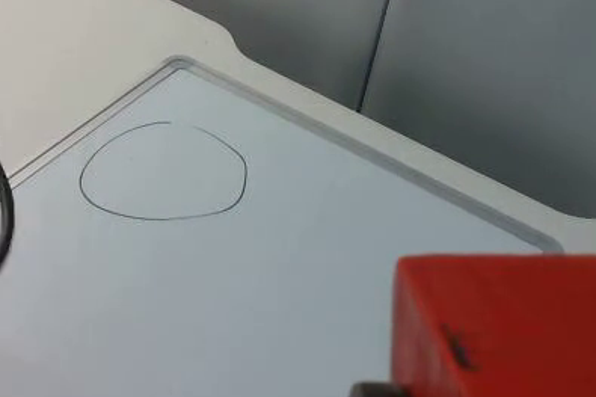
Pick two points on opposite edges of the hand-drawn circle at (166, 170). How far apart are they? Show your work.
Actual span ~ 13.4 cm
Edges: (82, 170), (246, 170)
Apparent span = 246 - 82 = 164 px
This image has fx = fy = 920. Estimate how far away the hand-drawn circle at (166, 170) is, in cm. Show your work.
Depth = focal length * actual span / apparent span = 920 * 13.4 / 164 = 75.2 cm
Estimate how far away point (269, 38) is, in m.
0.97
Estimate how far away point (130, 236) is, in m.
0.69
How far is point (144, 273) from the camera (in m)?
0.67
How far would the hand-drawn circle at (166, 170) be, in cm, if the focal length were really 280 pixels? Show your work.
Depth = focal length * actual span / apparent span = 280 * 13.4 / 164 = 22.9 cm
